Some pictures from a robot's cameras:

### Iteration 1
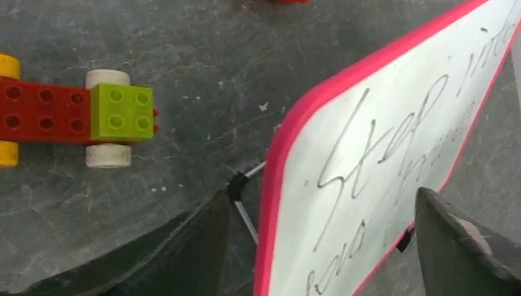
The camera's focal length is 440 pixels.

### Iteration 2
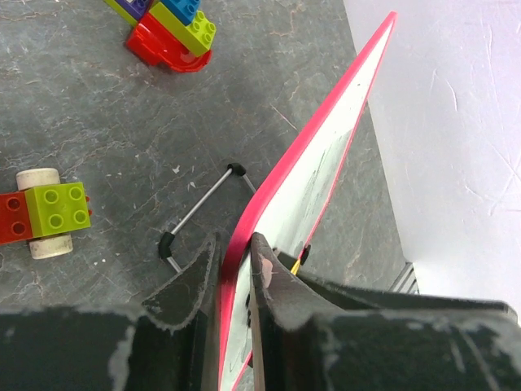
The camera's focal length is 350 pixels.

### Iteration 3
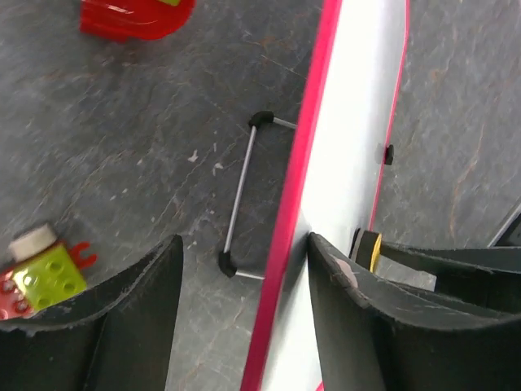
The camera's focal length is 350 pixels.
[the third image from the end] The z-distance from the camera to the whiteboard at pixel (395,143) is 259 mm.
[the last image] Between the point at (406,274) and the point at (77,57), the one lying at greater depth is the point at (406,274).
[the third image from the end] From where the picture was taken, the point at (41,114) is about 269 mm away.
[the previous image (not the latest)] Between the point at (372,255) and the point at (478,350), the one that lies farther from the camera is the point at (372,255).
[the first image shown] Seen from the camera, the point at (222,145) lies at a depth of 370 mm.
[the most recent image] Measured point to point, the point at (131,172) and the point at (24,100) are 90 mm apart.
